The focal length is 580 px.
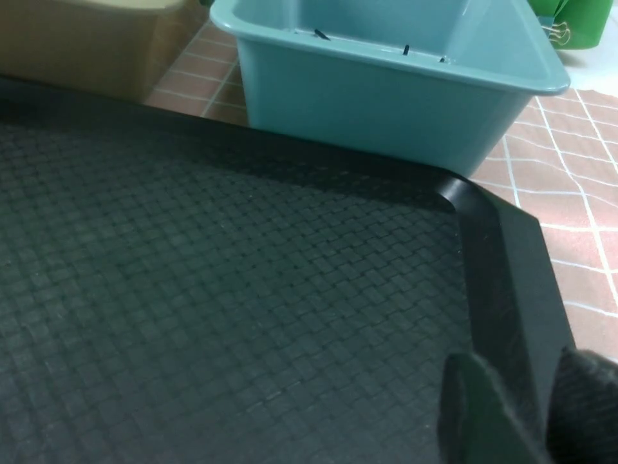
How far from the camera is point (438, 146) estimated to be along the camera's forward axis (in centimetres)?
41.4

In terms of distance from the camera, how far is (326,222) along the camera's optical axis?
1.148 feet

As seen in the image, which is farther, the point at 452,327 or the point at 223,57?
the point at 223,57

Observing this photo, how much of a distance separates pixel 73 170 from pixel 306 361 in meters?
0.190

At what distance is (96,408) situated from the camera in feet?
0.750

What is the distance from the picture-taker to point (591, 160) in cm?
50.7

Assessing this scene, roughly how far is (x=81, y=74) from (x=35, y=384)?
0.250 metres

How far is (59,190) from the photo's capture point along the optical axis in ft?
1.097

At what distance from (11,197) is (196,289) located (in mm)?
122

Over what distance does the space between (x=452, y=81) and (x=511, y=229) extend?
0.332 feet

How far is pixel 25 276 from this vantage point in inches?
10.95

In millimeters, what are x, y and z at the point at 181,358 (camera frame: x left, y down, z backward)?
(56, 55, -255)

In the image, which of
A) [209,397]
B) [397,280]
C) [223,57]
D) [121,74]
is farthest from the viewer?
[223,57]

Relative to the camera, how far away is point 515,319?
27.4cm

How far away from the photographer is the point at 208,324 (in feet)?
0.894

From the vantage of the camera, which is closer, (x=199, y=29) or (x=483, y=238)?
(x=483, y=238)

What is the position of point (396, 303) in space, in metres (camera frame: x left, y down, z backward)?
(-0.046, 0.037, -0.303)

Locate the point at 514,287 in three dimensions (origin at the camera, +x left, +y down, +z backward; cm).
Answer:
(-10.1, 2.7, -28.8)

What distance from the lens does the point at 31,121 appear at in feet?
1.268

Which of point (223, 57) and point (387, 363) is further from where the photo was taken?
point (223, 57)

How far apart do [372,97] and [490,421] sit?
321 millimetres

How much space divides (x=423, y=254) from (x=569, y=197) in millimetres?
175

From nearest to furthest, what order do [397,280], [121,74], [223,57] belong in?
[397,280] → [121,74] → [223,57]
